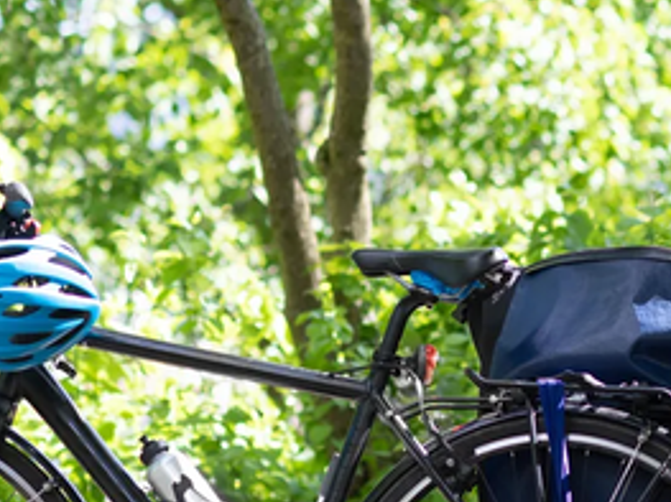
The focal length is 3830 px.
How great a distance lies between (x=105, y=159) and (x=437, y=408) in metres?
12.4

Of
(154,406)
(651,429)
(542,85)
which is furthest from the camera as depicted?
(542,85)

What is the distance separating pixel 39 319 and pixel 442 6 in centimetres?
1106

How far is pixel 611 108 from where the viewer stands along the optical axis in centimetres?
1559

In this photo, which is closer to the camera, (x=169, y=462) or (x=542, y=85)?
(x=169, y=462)

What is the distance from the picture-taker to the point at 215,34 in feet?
65.7

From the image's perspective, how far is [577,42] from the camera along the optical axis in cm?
1594

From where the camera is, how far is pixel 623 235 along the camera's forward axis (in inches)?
429

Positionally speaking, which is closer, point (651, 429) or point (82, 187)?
point (651, 429)

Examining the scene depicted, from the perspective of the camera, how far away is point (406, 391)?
7.28 metres

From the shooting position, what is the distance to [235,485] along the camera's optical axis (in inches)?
423

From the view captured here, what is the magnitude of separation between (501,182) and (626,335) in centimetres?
914

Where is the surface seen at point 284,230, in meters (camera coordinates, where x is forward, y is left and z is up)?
(12.82, 0.17, 0.07)

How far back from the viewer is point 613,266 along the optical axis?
22.8 ft

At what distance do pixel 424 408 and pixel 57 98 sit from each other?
12234 millimetres

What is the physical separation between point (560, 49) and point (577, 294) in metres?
8.98

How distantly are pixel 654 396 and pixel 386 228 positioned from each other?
716cm

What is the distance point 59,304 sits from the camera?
6749mm

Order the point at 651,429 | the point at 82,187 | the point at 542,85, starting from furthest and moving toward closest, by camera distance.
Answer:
the point at 82,187 > the point at 542,85 > the point at 651,429

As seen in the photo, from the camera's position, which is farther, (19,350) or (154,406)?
(154,406)

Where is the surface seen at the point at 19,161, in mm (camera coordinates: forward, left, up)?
(16228, 1332, 376)

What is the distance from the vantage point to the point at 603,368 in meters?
6.91

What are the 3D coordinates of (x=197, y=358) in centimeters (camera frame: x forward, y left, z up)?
(690, 25, -19)
